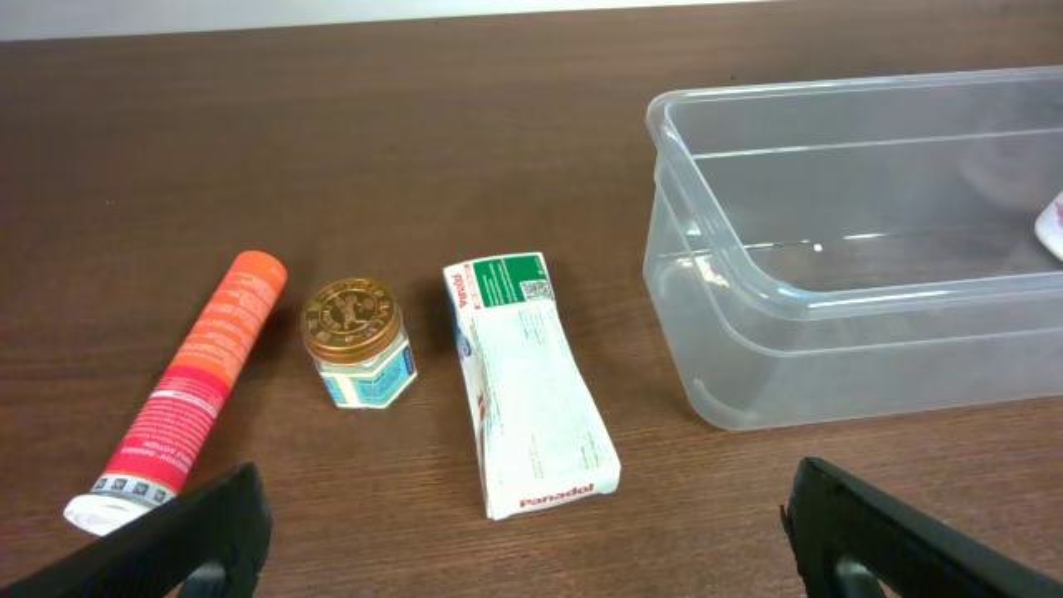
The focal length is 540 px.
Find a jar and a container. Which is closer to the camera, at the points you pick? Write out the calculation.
Jar: at (356, 339), depth ~ 21.5 cm
Container: at (854, 276), depth ~ 30.7 cm
Depths: 21.5 < 30.7
Closer to the camera: jar
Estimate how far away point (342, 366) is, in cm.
21.8
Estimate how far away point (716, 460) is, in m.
0.235
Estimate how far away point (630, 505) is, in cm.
22.2
